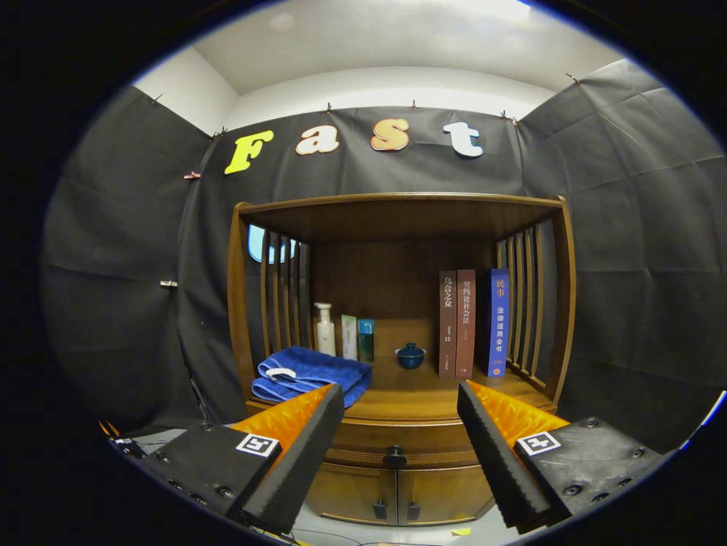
In this photo, of the small round blue lidded pot at <411, 355> and the point at <313, 219>, the more distant one is the small round blue lidded pot at <411, 355>.
Looking through the camera, the folded blue terry towel at <310, 374> is about 39 cm away.
The straight-line distance between the folded blue terry towel at <310, 374> and the point at <313, 219> is 32 cm.
The actual distance between the closed drawer at <396, 440> and the teal-capped bottle at <366, 341> is close to 29 cm.
